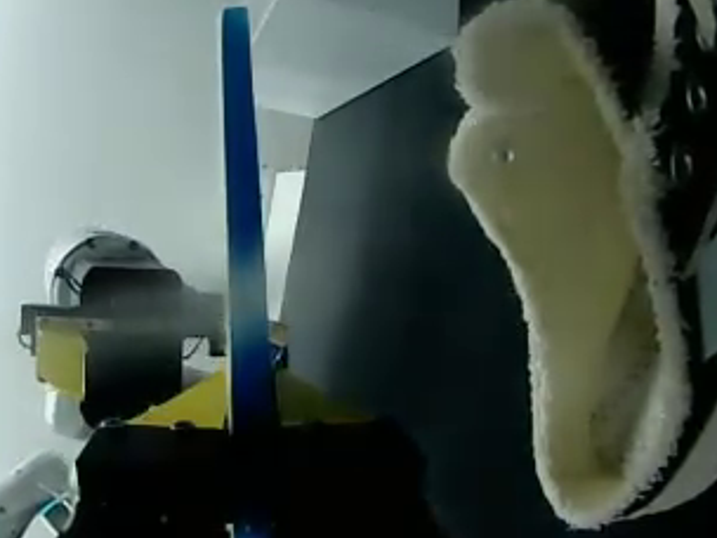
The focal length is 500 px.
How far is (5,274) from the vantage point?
1254mm

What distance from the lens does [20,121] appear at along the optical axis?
120.0 cm

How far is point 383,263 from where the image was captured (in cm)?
43.6

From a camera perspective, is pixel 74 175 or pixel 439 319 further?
pixel 74 175

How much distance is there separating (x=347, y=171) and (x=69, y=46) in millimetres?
1218

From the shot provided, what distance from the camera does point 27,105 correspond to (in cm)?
119.9

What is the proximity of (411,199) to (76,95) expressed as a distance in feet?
4.285

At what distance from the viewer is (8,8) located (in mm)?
1109

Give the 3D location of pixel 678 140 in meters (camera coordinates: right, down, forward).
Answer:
(0.070, -0.023, 0.088)

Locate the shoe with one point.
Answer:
(654,206)

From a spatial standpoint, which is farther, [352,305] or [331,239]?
[331,239]

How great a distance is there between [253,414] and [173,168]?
4.765ft

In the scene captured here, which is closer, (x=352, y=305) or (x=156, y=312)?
(x=156, y=312)

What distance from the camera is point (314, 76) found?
481 millimetres

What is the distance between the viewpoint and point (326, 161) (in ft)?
2.049

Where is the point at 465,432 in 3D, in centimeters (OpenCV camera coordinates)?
(6.9, 10.1, 29.1)

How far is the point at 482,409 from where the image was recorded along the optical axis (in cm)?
28.2

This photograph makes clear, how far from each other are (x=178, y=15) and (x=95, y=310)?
4.563ft
